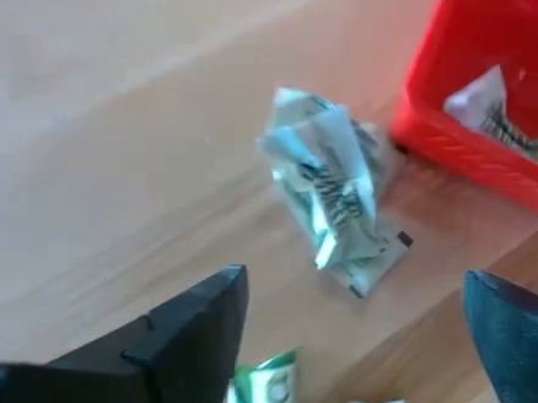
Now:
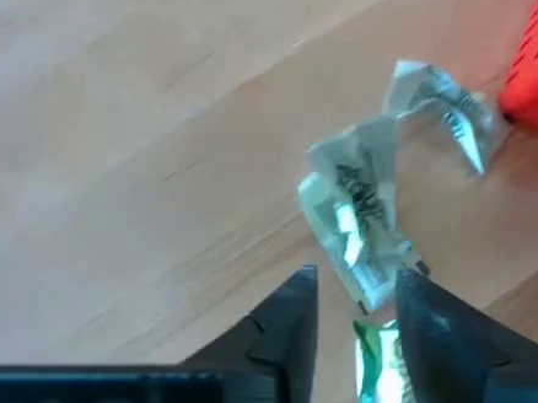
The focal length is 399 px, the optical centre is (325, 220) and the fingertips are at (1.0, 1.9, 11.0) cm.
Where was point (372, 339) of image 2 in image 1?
[243, 381]
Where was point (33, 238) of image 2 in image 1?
out of view
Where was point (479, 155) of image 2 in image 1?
[373, 186]
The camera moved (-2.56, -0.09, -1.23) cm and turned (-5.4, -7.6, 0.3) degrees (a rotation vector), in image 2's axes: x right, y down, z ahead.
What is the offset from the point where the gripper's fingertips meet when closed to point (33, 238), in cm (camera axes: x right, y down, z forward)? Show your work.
Same point in image 1: out of view, so can't triangulate
Estimated depth ≈ 15.3 cm
Right of the camera = (x - centre x) · depth / focal length = (33 - 325) · 15.3 / 399 = -11.2 cm
Down from the camera = (y - centre y) · depth / focal length = (238 - 220) · 15.3 / 399 = 0.7 cm
Offset = (right, down, depth) - fingertips = (-11.2, 0.7, 15.3) - (1.0, 1.9, 11.0) = (-12.2, -1.2, 4.3) cm
Would the fingertips close on that exact spot? no
